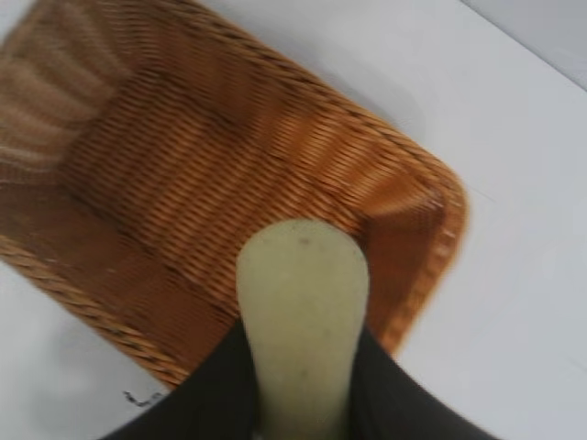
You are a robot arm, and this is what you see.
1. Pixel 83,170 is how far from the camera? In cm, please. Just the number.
32
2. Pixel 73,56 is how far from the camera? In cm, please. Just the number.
29
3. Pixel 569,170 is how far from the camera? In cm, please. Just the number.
35
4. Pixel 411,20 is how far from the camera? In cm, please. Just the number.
35
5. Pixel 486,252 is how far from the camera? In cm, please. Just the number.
34
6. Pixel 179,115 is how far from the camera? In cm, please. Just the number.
33
